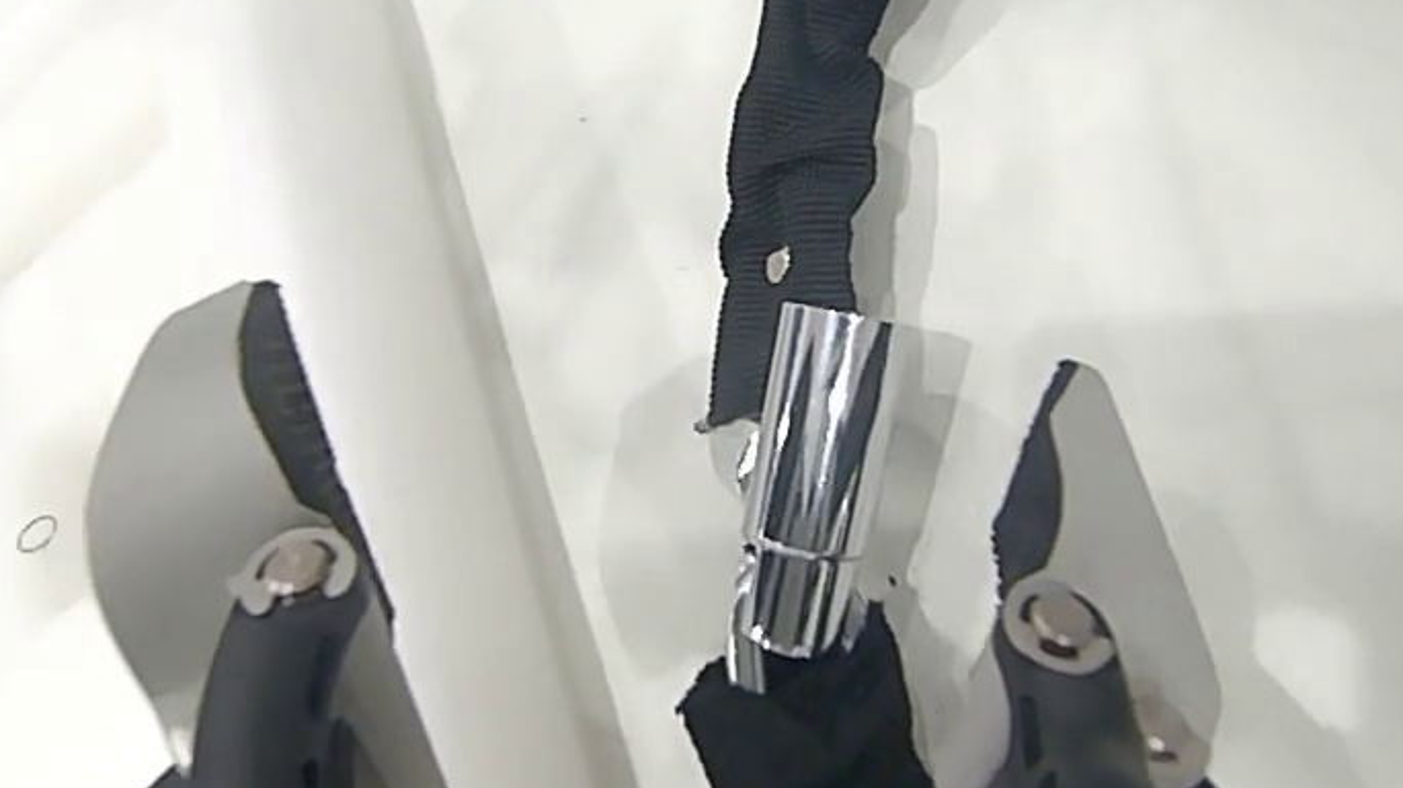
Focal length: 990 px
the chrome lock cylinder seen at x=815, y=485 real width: 1.9 cm.
